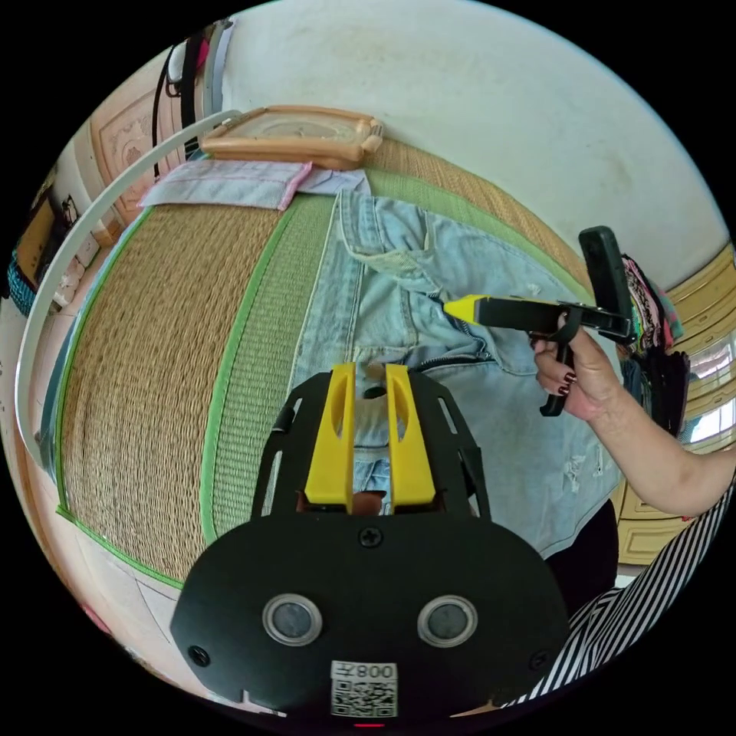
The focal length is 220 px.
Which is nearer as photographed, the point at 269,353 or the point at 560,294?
the point at 269,353

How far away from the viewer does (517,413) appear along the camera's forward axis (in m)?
0.264

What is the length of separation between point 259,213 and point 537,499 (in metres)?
0.609

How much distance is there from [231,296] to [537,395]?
443 millimetres

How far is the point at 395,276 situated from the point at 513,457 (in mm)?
287

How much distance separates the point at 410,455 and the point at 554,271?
774mm

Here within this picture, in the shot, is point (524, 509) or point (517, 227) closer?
point (524, 509)

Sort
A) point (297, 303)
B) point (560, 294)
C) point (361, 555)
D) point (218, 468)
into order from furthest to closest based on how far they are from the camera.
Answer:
1. point (560, 294)
2. point (297, 303)
3. point (218, 468)
4. point (361, 555)

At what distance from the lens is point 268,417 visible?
190 mm

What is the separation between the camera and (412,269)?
0.245m

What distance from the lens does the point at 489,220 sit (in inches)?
16.54

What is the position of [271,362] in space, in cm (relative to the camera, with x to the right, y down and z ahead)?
(-10.2, -1.4, 20.4)

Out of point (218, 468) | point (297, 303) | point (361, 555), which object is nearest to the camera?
point (361, 555)

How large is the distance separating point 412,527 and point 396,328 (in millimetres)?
212

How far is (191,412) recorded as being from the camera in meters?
0.170

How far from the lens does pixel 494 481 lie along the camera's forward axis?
0.759 feet

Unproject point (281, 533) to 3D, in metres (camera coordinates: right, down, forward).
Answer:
(-0.025, 0.043, 0.046)

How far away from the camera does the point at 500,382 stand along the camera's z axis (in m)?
0.266

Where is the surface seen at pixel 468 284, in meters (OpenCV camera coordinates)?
(0.148, -0.141, 0.295)

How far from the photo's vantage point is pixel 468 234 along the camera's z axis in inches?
13.16

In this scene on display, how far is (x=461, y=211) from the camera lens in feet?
1.271

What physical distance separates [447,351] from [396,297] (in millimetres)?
89

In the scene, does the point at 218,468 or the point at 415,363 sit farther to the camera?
the point at 415,363
